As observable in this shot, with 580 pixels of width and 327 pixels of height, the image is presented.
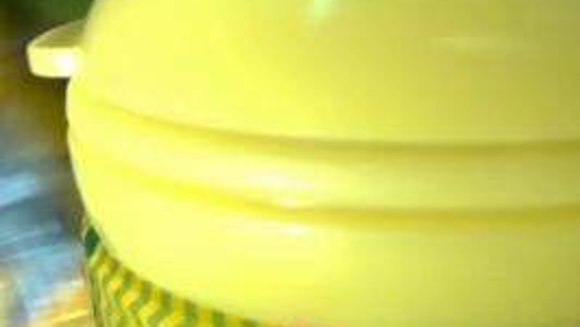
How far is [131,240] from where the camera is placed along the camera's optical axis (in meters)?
0.064

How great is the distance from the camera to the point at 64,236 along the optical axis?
0.227 meters

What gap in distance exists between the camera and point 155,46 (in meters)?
0.064

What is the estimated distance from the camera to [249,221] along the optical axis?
57mm

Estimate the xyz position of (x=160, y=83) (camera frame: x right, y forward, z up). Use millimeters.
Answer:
(-11, 63, 7)

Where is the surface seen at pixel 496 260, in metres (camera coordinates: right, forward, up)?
(0.016, 0.054, -0.008)

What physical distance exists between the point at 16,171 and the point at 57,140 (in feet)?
0.050

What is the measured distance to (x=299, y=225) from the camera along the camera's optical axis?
55mm

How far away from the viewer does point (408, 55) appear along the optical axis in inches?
2.17

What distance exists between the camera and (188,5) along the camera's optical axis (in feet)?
0.205

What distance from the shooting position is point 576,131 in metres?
0.055

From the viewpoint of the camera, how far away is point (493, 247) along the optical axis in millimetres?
54

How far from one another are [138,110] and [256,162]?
1.4 centimetres

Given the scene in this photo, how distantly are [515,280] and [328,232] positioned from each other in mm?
16

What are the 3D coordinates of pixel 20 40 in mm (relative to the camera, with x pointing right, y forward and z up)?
(-85, 236, 39)

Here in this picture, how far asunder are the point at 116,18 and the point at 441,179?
3.4 cm
